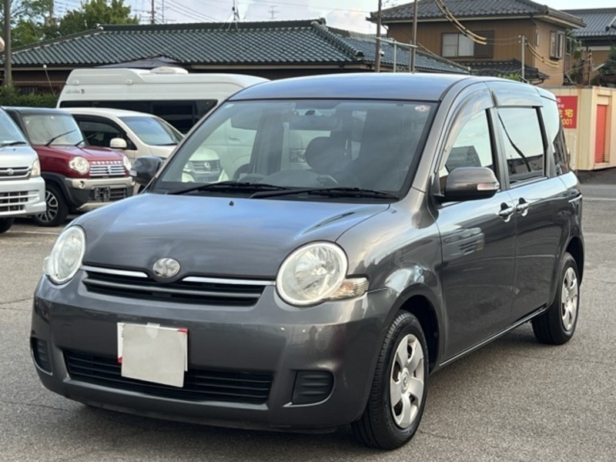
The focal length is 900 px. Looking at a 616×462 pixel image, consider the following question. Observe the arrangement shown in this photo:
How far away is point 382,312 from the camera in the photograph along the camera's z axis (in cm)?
372

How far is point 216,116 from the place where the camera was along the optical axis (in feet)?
17.2

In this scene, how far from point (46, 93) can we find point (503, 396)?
105ft

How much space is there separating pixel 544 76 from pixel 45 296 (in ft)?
136

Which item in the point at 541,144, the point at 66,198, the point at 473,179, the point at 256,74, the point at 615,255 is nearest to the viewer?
the point at 473,179

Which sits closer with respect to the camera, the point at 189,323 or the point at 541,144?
the point at 189,323

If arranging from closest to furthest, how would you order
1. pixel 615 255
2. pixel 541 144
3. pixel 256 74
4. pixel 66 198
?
pixel 541 144, pixel 615 255, pixel 66 198, pixel 256 74

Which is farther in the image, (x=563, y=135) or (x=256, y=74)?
(x=256, y=74)

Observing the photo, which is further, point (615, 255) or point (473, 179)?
point (615, 255)

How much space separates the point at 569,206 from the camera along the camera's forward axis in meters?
6.09

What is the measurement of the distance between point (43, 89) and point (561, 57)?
2936 cm

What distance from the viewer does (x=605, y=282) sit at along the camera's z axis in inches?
347

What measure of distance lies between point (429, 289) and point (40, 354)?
1.78 metres

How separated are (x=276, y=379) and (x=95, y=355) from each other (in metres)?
0.81

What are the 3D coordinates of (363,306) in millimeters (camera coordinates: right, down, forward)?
(226, 308, 3646)

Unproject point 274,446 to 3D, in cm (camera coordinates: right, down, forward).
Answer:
(-15, 96, 400)

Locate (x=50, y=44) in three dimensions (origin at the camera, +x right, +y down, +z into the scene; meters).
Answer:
(-10.07, -7.30, 35.12)

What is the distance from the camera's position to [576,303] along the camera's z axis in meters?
6.44

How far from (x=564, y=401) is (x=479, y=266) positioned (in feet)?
2.94

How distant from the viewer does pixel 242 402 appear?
142 inches

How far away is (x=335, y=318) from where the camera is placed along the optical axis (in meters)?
3.55

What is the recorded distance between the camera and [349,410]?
3654mm

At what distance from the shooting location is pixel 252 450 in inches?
156
